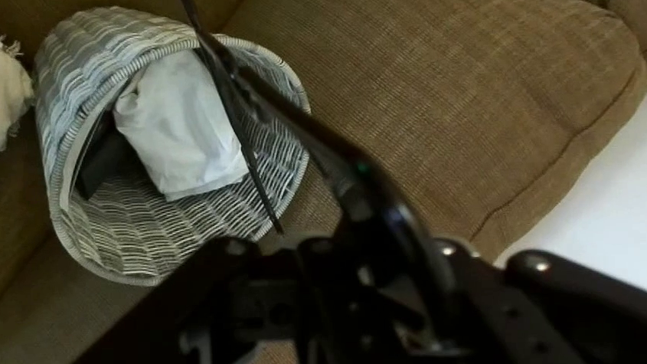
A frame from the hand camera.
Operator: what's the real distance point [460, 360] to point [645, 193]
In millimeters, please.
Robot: Roughly 830 mm.
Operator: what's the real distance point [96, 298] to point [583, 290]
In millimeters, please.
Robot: Roughly 672 mm.
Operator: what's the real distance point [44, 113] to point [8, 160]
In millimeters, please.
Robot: Roughly 182 mm.
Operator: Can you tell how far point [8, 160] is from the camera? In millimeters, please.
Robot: Roughly 666 mm.
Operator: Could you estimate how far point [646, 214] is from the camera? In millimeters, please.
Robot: Roughly 810 mm.
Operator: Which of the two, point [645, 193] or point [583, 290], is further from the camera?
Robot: Point [645, 193].
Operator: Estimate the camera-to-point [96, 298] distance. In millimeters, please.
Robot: Roughly 686 mm.
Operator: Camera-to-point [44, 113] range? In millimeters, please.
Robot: Roughly 533 mm.
